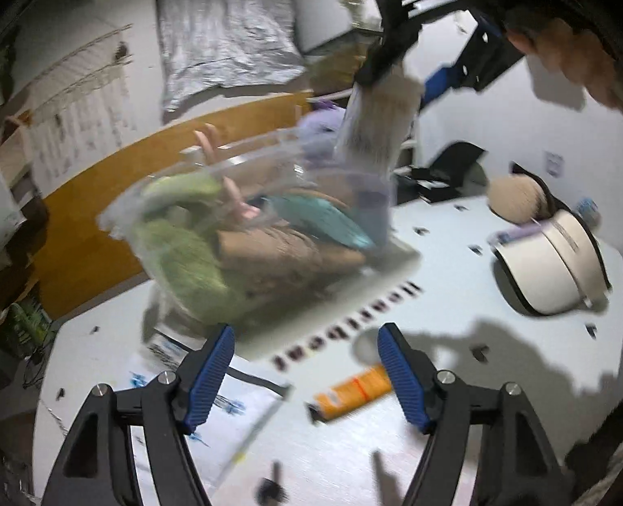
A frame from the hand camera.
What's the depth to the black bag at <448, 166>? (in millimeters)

593 mm

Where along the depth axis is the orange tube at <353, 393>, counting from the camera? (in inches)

7.9 in

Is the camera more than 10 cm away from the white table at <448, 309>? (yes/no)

yes

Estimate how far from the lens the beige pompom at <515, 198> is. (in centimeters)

38.6 cm

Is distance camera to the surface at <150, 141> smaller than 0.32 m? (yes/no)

no

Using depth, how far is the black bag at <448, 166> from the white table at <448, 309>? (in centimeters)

48.9 cm

